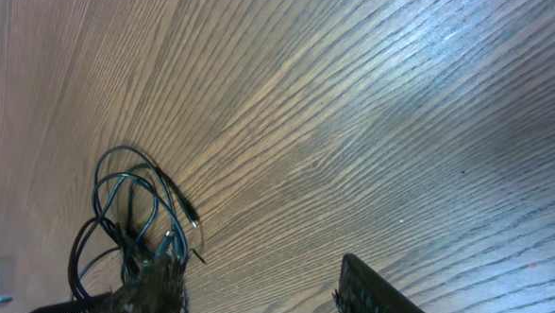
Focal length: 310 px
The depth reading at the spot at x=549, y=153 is 16.8 centimeters.
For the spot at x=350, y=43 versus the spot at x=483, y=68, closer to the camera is the spot at x=483, y=68.
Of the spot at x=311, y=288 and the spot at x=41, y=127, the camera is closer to the spot at x=311, y=288.
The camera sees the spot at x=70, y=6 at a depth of 34.6 centimeters.
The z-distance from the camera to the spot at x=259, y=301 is 31.7 centimeters.
